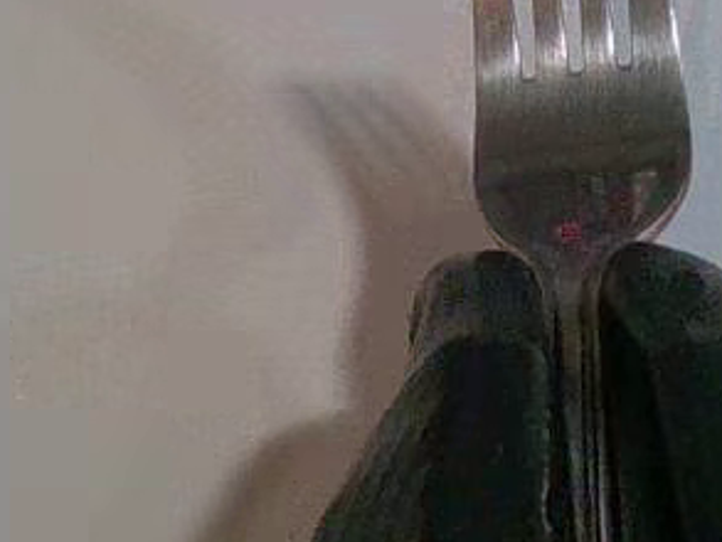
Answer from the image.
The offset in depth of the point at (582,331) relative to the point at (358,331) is -3.5 cm.
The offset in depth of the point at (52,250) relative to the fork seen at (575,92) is 3.5 cm.
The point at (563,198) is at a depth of 11.0 cm.
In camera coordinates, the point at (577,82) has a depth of 11.6 cm.
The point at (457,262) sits 9.9 cm from the camera.
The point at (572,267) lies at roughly 10.6 cm from the camera.
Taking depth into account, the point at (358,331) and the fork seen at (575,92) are 4.3 cm apart.
